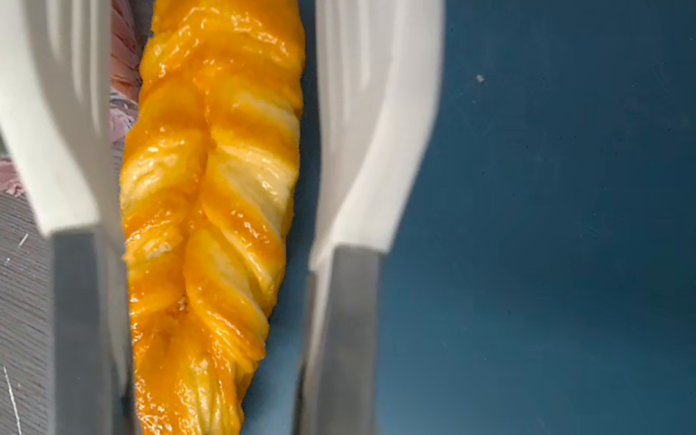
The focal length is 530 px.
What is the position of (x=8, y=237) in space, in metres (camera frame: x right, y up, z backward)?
(-0.211, -0.010, -0.294)

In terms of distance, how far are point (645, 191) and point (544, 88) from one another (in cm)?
5.2

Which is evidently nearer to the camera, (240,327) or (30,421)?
(240,327)

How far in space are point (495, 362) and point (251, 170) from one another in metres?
0.124

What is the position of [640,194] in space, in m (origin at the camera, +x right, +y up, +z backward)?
(0.103, 0.006, -0.234)

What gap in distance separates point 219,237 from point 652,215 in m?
0.163

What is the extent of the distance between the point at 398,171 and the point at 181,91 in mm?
199

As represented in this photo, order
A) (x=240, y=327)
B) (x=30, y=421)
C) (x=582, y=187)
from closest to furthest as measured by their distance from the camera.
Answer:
(x=240, y=327) < (x=582, y=187) < (x=30, y=421)

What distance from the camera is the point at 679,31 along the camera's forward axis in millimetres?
241

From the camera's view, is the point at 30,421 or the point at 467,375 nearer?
the point at 467,375

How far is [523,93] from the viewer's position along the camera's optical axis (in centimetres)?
24.6

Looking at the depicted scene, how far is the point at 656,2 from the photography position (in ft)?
0.802

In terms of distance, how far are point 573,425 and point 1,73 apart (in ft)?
0.743

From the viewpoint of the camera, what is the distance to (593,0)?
248 millimetres

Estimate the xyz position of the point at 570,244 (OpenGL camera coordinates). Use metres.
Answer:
(0.081, -0.012, -0.234)

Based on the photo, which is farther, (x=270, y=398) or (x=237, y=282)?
(x=270, y=398)

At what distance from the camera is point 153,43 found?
25.0 centimetres

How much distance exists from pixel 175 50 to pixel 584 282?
0.193 m

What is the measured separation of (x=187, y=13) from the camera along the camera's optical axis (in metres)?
0.239

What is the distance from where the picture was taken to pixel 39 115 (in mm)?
57

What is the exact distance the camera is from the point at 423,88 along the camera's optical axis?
73 millimetres

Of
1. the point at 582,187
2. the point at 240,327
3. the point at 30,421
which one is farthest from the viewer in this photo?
the point at 30,421

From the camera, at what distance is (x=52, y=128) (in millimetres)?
57
